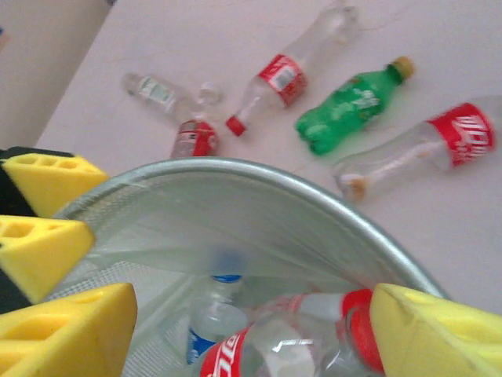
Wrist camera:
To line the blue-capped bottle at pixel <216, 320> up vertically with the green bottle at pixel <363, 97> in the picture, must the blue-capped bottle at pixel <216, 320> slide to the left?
No
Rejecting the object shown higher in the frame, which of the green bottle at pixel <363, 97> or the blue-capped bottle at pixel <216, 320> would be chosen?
The blue-capped bottle
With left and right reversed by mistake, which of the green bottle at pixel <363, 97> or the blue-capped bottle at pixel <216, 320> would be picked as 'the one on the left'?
The green bottle
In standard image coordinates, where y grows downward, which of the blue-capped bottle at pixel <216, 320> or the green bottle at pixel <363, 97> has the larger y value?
The blue-capped bottle
